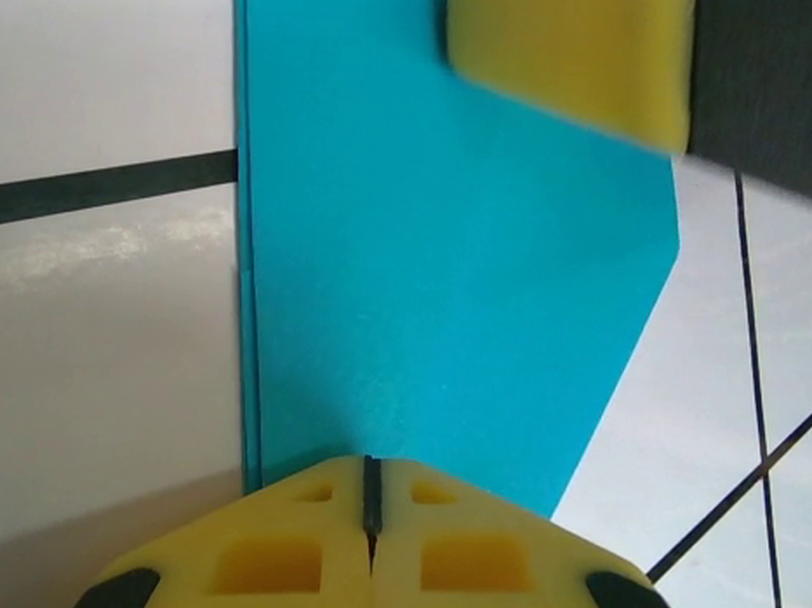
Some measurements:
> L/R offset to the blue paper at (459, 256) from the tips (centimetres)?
Right: 1.4 centimetres
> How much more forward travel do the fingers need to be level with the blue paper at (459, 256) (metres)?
0.029 metres
